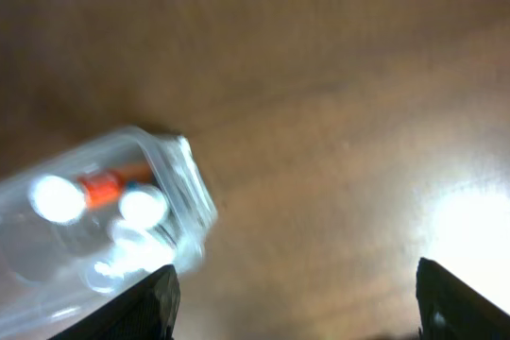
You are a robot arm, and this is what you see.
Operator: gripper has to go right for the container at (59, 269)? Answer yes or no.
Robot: No
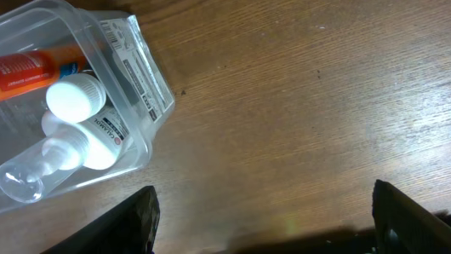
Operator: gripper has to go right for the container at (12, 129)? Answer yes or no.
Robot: No
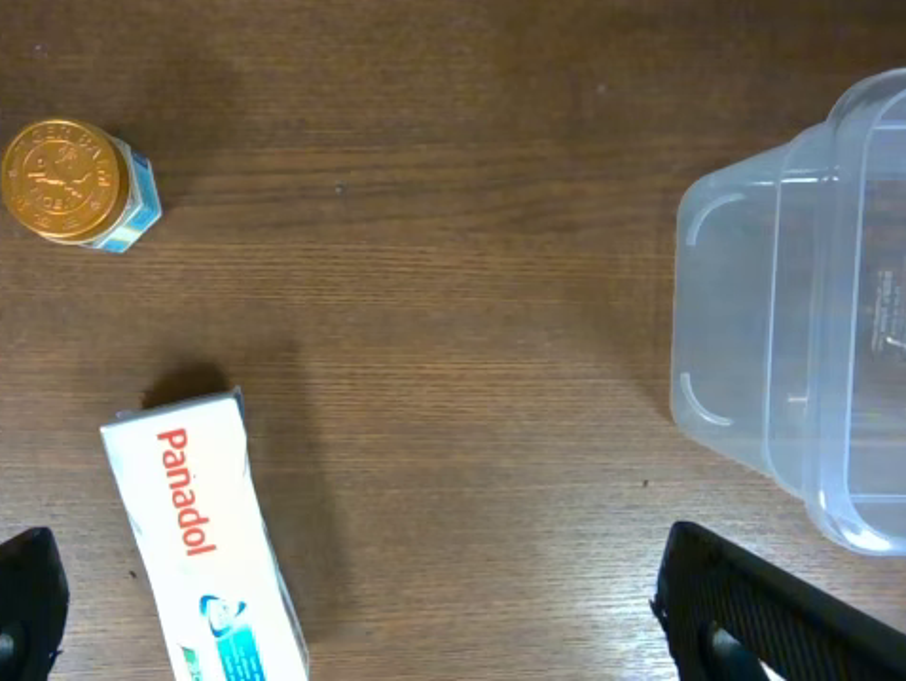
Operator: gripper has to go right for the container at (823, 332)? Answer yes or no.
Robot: Yes
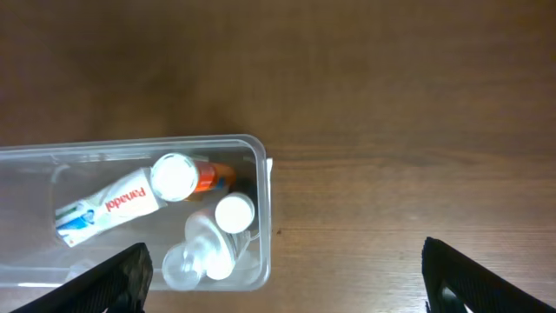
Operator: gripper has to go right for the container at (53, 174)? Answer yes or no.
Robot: No
